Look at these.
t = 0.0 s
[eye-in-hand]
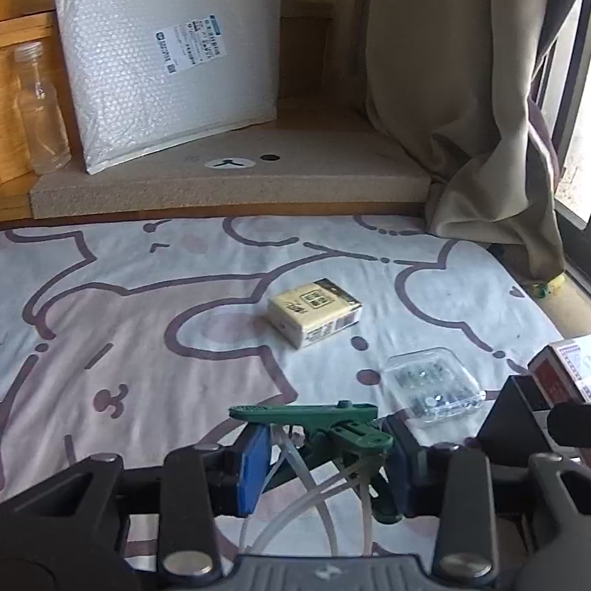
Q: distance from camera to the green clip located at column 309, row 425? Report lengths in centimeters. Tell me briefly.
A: Approximately 14.0 cm.
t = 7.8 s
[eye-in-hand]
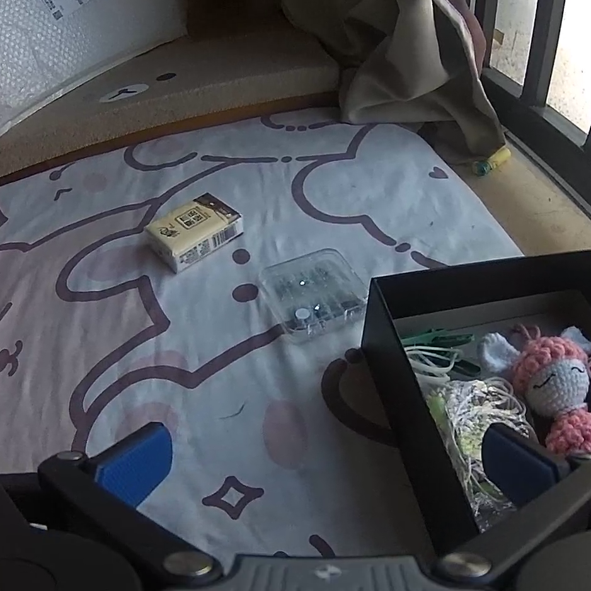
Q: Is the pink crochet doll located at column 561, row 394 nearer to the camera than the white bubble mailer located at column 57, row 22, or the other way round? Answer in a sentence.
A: It's the pink crochet doll.
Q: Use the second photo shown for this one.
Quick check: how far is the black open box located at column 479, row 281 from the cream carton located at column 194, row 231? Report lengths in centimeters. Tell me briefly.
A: About 23.8 cm apart.
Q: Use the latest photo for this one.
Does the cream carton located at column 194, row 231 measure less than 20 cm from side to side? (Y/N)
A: Y.
